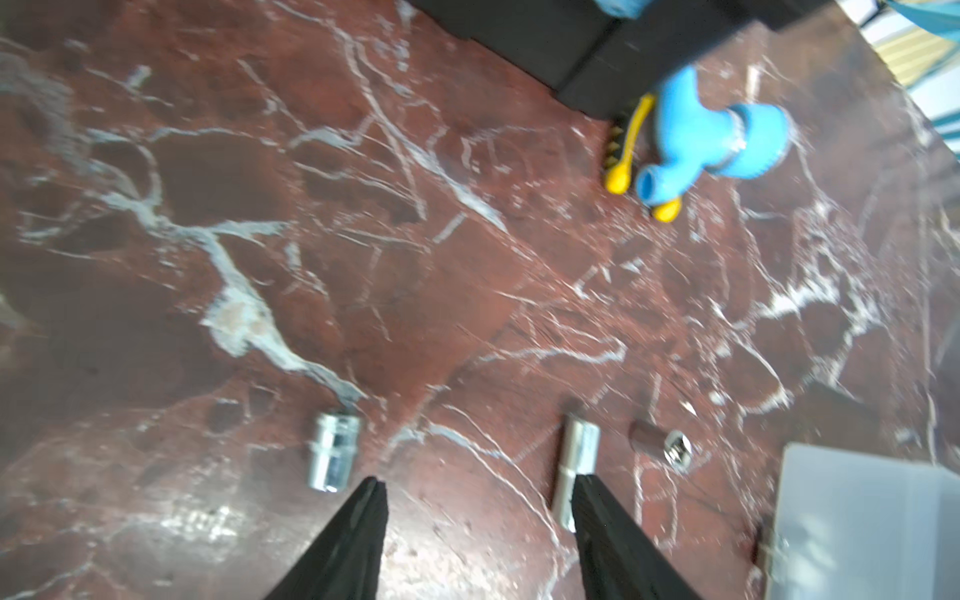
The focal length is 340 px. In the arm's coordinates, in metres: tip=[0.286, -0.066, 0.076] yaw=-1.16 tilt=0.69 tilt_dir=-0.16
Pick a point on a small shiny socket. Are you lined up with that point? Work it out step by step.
Small shiny socket: at (338, 428)
Going straight down, the gripper lands at: (421, 430)
Gap right in the image ≈ -0.036 m
Gap up in the image ≈ 0.008 m
Image right, in the arm's axes = (cos(yaw), sin(yaw)) = (cos(-1.16), sin(-1.16)) = (0.399, -0.917)
Image up, in the arm's axes = (-sin(yaw), cos(yaw)) = (0.917, 0.399)
Move = gap right × image right + gap up × image up = -0.036 × (0.399, -0.917) + 0.008 × (0.917, 0.399) = (-0.007, 0.036) m
Target = tip + move = (0.286, -0.066) + (-0.007, 0.036) = (0.279, -0.030) m
Length of the move = √((-0.007)² + 0.036²) = 0.037 m
Lined up (within 0.02 m)? 0.037 ≥ 0.02, so no
